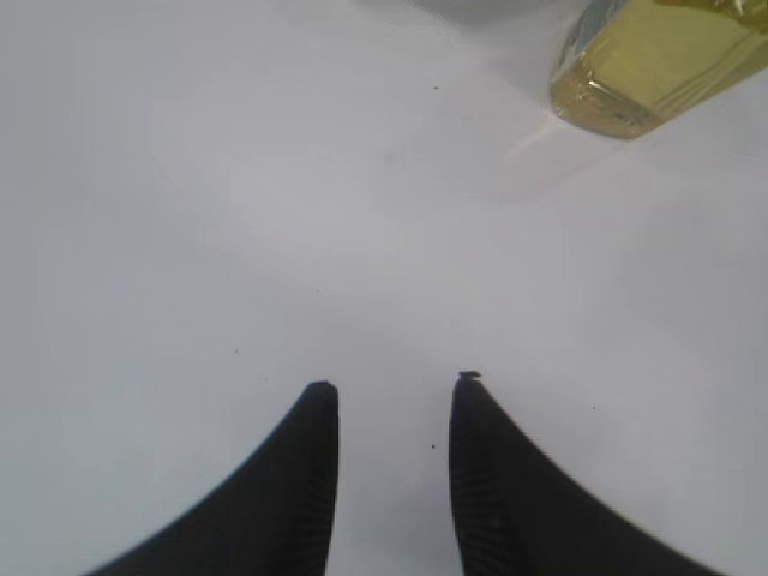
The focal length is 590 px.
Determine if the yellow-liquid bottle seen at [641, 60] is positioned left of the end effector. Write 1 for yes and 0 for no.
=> 0
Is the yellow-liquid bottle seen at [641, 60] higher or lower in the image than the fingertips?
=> higher
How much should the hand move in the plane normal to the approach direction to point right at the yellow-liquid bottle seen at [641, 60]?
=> 102 mm right and 65 mm up
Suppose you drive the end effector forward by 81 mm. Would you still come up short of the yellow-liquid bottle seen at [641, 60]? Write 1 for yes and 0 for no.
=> 1
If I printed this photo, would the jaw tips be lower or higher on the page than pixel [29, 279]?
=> lower
